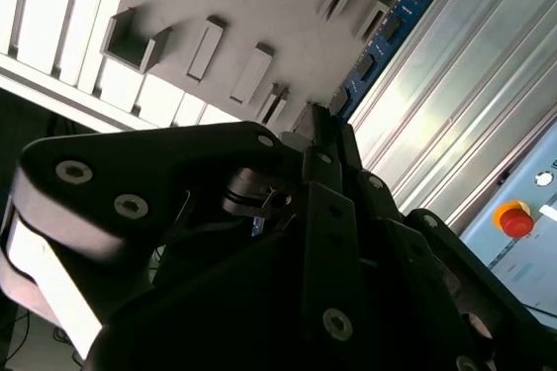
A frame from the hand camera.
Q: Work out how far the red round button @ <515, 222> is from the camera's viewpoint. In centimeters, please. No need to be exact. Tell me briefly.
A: In camera coordinates, the red round button @ <515, 222> has a depth of 38 cm.
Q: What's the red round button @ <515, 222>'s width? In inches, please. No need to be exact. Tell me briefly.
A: From the image, the width of the red round button @ <515, 222> is estimated at 1 in.
